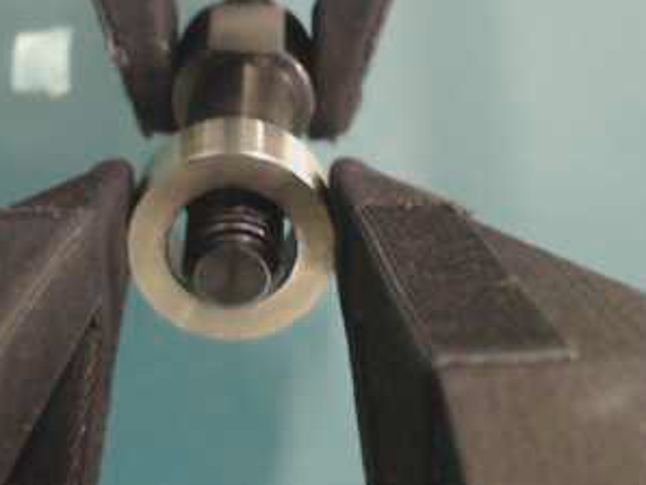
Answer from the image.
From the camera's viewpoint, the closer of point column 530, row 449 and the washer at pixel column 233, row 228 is point column 530, row 449.
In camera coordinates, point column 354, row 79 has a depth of 159 mm.
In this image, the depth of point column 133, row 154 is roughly 251 mm.
